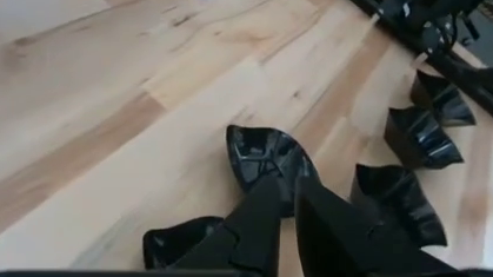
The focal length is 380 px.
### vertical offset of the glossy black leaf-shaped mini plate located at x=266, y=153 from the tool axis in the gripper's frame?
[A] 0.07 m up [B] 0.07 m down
[B] 0.07 m down

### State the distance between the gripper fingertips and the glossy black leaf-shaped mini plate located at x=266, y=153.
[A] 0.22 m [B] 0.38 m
[A] 0.22 m

